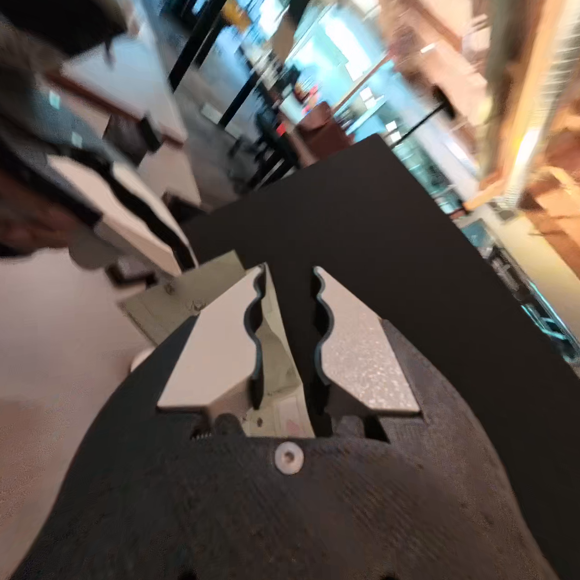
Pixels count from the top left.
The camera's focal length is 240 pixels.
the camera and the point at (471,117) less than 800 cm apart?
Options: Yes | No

Yes

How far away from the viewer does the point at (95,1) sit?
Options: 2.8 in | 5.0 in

5.0 in

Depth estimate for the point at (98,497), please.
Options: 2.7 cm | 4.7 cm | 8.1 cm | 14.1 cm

4.7 cm

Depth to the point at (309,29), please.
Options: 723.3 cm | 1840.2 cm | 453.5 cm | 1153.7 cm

453.5 cm

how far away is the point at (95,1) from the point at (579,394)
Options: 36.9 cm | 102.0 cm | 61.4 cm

36.9 cm

